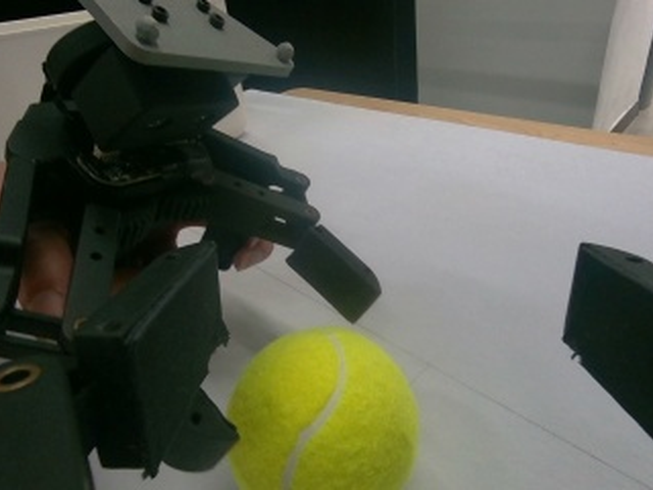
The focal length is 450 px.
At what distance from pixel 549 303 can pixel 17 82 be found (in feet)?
1.34

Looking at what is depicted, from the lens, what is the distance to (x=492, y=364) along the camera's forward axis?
0.687 ft

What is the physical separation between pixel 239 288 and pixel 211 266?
0.20 metres

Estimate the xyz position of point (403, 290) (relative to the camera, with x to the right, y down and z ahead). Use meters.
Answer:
(0.046, 0.028, 0.264)

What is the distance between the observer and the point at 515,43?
1.59 metres

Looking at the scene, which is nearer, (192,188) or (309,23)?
(192,188)

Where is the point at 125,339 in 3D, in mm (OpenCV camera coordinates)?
(-27, 13, 62)

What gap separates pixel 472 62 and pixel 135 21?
1.85 metres

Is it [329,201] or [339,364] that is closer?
[339,364]

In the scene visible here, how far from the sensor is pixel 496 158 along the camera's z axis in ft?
1.30

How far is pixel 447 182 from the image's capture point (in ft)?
1.22

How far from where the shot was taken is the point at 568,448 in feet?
0.56

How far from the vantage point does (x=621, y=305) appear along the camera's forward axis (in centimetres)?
7.7

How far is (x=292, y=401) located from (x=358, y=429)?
0.069 ft

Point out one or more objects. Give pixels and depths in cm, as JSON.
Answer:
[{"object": "yellow tennis ball", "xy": [325, 417], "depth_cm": 13.1}]

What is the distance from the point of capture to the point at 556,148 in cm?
40.0

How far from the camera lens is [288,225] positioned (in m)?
0.19

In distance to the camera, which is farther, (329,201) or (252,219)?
(329,201)
